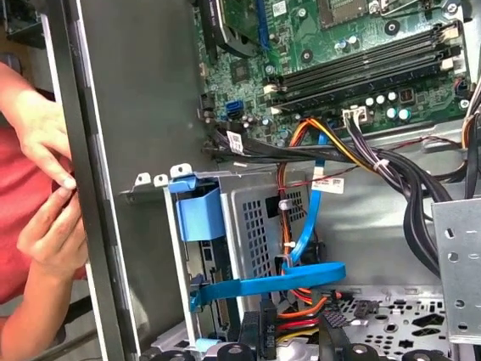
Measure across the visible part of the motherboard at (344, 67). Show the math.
Physical size ≈ 24.8 cm
Endpoints: (200, 67), (467, 67)
Apparent size = 467 - 200 = 267 px
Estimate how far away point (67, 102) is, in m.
0.23
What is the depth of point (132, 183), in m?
0.25
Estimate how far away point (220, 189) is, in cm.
21.0
